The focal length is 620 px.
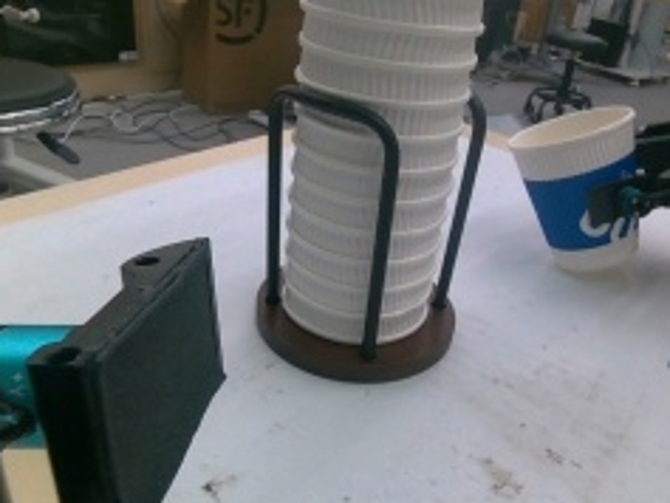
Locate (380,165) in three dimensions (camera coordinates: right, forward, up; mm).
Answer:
(19, 255, 36)

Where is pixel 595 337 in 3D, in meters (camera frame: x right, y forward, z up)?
(0.152, 0.344, -0.050)

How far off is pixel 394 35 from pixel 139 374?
0.191 metres

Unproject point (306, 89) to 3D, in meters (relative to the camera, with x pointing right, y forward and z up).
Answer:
(-0.011, 0.258, 0.067)

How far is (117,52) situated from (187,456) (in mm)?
2748

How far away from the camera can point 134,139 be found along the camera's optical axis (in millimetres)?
2306

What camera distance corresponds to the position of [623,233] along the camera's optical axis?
383 mm

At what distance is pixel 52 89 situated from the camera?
105.0 cm

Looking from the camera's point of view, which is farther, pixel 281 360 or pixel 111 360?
pixel 281 360

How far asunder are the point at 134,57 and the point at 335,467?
2794 mm

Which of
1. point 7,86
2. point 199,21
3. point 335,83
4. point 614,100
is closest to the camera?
point 335,83

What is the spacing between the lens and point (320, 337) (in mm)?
303

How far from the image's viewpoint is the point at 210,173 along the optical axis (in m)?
0.500

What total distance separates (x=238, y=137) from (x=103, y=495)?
2450 mm

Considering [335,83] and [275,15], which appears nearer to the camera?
[335,83]

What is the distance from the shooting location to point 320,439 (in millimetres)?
260

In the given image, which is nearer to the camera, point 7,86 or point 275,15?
point 7,86

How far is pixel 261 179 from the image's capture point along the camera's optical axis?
503 millimetres

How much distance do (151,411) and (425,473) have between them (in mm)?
196

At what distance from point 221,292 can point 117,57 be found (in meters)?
2.638

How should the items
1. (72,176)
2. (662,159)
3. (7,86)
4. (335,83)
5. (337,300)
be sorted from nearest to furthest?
(335,83), (337,300), (662,159), (7,86), (72,176)

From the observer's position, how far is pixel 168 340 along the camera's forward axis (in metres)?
0.080

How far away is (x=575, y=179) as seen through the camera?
372 millimetres
